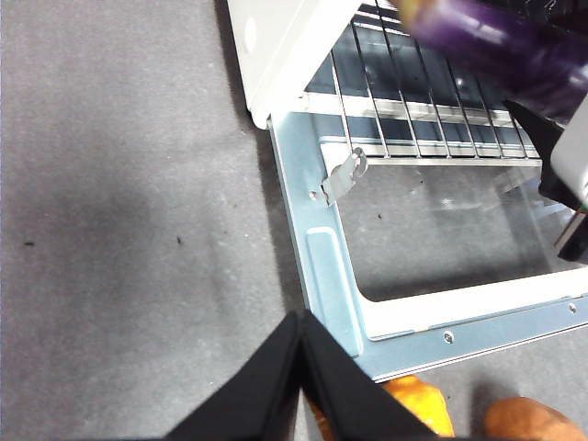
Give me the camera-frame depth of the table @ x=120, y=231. 23.6 centimeters.
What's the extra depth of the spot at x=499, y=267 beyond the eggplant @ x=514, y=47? 11.0 centimeters.
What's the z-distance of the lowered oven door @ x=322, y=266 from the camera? 22.0 centimeters.
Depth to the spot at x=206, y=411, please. 7.5 centimeters.
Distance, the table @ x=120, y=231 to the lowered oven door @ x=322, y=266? 11.5 centimeters.
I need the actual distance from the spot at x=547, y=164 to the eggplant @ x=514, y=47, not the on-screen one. 8.2 centimeters.
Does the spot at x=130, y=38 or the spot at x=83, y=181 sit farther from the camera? The spot at x=130, y=38.
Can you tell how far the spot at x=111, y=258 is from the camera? 22.8 centimeters.
